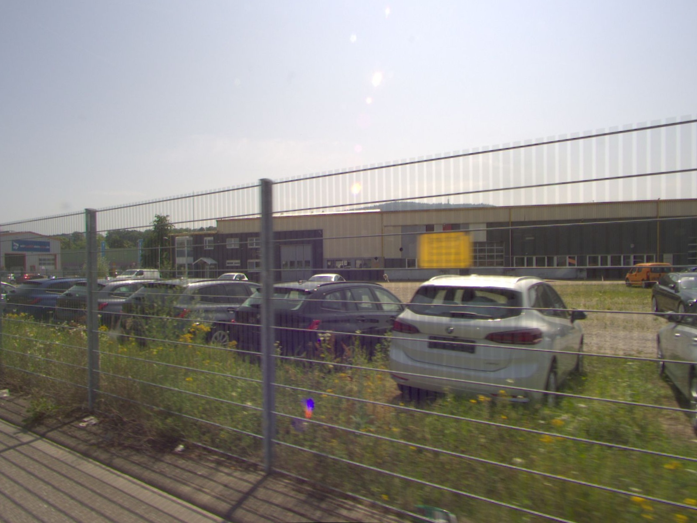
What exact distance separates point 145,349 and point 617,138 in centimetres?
660

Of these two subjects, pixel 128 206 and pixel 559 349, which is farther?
pixel 559 349

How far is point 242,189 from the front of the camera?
3.22 m

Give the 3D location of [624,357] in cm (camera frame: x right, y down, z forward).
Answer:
(527, 177, 842)

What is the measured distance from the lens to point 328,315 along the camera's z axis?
109 inches

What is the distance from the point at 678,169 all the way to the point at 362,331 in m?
3.80

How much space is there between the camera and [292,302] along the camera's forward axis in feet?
9.70

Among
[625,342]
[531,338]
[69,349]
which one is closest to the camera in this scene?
[531,338]

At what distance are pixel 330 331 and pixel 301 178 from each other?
250cm

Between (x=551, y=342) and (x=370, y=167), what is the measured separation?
122 inches

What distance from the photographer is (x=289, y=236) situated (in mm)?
2966

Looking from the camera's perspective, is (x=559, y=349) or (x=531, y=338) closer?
(x=531, y=338)

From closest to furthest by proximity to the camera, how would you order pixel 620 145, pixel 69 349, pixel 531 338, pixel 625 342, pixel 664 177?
pixel 664 177, pixel 620 145, pixel 531 338, pixel 69 349, pixel 625 342

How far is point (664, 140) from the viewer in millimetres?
1916

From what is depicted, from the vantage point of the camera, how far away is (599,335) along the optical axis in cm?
1103

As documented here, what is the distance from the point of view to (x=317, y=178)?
2888 millimetres

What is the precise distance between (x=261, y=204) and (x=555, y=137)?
1.93 meters

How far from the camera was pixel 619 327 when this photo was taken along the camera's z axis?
12562 mm

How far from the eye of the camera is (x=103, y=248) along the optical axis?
426 centimetres

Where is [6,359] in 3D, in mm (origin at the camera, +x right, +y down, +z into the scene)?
(-4594, 1260, 5515)

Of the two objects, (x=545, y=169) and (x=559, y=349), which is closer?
(x=545, y=169)

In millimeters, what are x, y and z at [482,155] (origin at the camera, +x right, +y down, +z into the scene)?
(708, -540, 2313)

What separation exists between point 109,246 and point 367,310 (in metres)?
2.96
